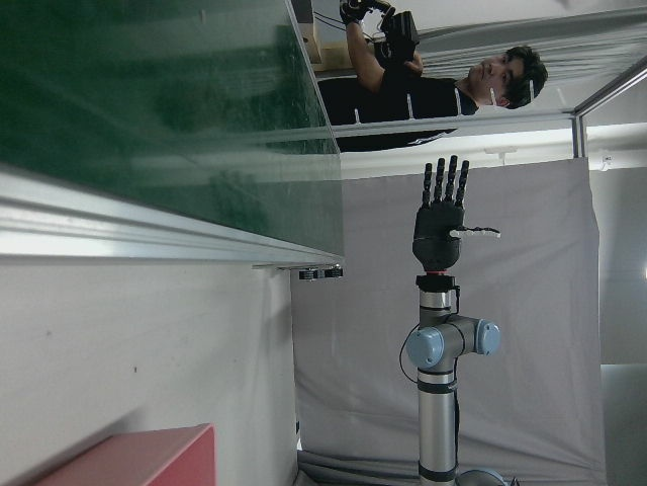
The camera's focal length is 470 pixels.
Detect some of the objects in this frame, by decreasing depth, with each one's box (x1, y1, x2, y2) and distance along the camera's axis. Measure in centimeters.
1. gray curtain: [419, 6, 647, 86]; 235.7 cm
2. gray curtain: [291, 159, 606, 486]; 142.2 cm
3. red box: [36, 424, 216, 486]; 48.0 cm

